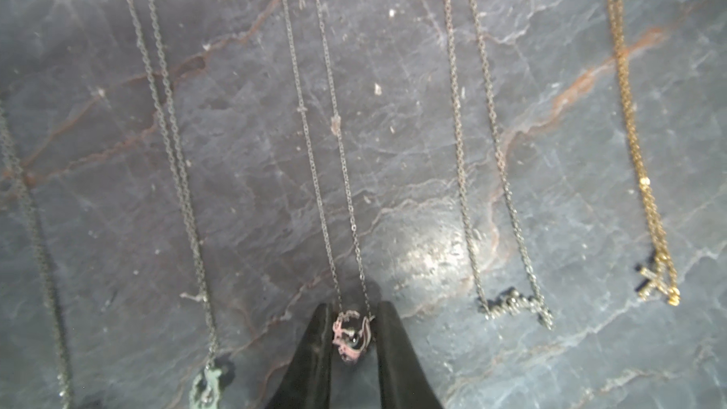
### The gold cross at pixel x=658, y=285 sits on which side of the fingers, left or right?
right

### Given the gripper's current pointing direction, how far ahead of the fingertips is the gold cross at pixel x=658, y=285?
0.013 m

